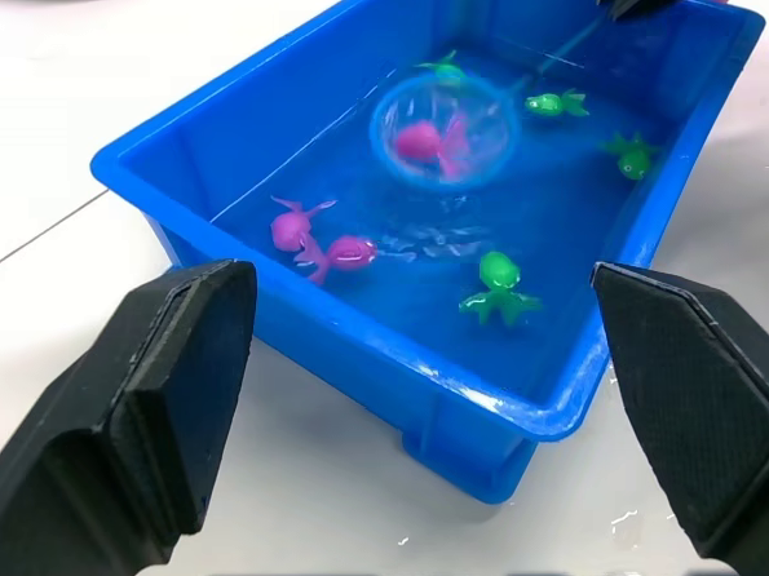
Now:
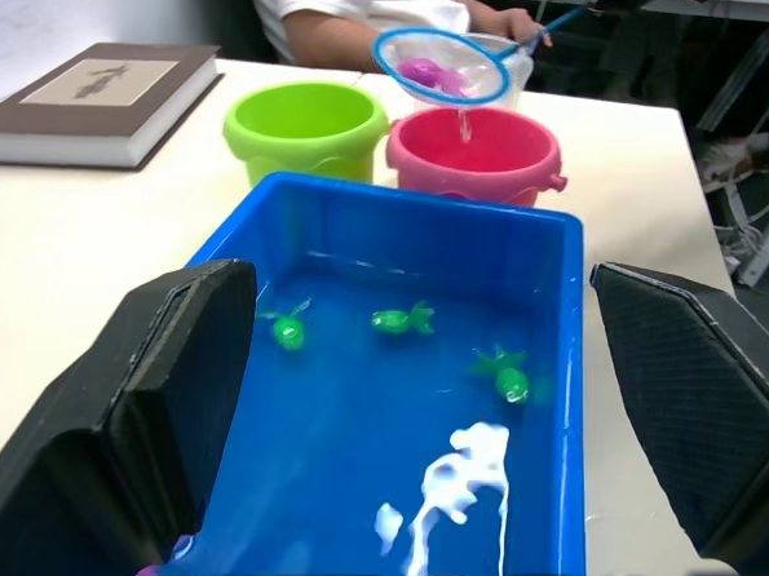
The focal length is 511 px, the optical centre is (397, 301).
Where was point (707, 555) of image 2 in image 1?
on the gripper
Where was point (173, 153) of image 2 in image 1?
out of view
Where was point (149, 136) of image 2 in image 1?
out of view
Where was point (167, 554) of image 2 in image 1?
on the gripper
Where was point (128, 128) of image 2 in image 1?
out of view
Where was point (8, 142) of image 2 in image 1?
out of view
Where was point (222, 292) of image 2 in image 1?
on the gripper
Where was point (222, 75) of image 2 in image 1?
out of view
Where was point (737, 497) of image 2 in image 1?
on the gripper
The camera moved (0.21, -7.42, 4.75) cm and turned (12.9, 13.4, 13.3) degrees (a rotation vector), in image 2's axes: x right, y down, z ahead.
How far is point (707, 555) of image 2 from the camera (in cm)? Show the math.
Match in image 1: it moves with the camera, so can't triangulate
Depth ≈ 6.7 cm
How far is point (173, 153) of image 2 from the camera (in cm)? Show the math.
Match in image 1: out of view, so can't triangulate
Depth ≈ 52.3 cm
